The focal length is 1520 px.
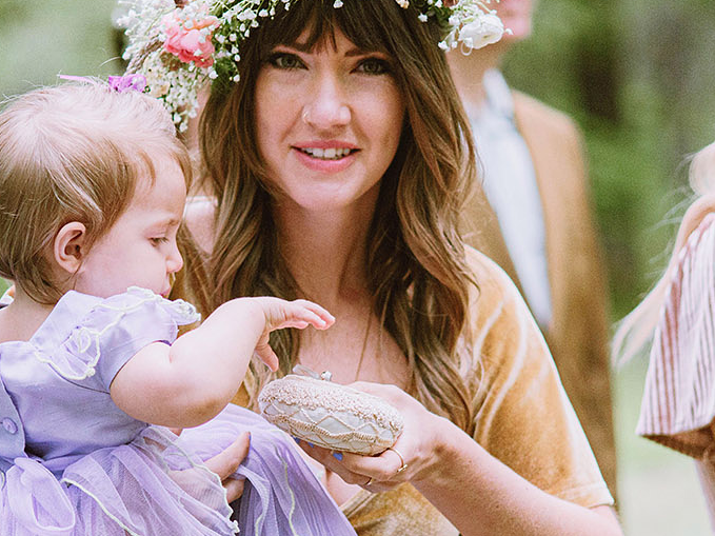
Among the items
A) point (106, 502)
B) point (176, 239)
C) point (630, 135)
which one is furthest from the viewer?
point (630, 135)

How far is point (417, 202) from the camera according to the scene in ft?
7.70

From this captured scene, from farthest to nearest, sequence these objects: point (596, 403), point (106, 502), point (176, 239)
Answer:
point (596, 403)
point (176, 239)
point (106, 502)

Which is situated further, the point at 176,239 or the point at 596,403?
the point at 596,403

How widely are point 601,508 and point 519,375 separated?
24cm

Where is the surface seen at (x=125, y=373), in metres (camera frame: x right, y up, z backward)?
(-0.28, -0.13, -1.82)

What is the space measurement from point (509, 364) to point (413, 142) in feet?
1.23

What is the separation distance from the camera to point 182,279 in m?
2.31

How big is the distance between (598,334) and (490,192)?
1.69ft

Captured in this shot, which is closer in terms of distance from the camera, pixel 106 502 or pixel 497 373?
pixel 106 502

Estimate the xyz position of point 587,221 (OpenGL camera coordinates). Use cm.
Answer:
(65, 13, -434)

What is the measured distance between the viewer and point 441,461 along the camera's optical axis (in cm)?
205

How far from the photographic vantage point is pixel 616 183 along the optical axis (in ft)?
52.2

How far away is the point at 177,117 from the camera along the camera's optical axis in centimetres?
224

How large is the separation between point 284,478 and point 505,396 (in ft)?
1.55

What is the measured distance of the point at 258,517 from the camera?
1983mm

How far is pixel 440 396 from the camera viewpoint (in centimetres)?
230

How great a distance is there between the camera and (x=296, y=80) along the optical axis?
7.33ft

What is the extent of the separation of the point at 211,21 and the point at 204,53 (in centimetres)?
5

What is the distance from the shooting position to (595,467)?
237 centimetres

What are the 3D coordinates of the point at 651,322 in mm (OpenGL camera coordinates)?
(541, -101, -2818)

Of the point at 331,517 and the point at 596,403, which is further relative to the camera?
the point at 596,403

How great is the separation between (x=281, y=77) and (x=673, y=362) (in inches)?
34.7
